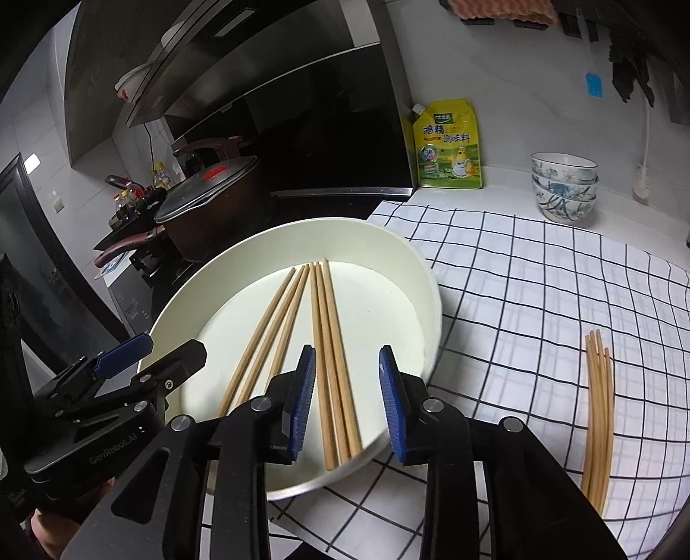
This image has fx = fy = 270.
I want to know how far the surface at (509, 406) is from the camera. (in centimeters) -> 17.1
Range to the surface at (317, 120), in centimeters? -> 44.8
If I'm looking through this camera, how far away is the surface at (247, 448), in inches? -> 2.3
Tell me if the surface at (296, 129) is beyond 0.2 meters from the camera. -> yes
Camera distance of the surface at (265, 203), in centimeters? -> 37.5
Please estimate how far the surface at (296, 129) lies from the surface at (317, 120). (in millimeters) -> 63
